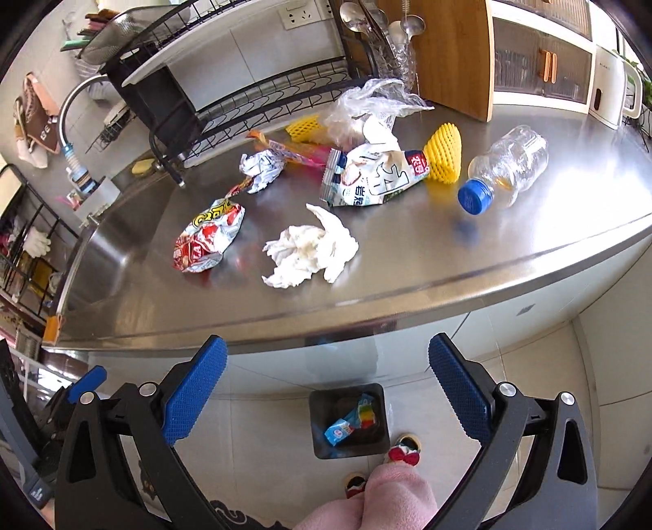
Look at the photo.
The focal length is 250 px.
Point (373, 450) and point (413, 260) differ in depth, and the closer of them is point (413, 260).
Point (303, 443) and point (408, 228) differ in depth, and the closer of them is point (408, 228).
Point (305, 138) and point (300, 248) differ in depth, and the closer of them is point (300, 248).
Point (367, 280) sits 21 centimetres from the camera.
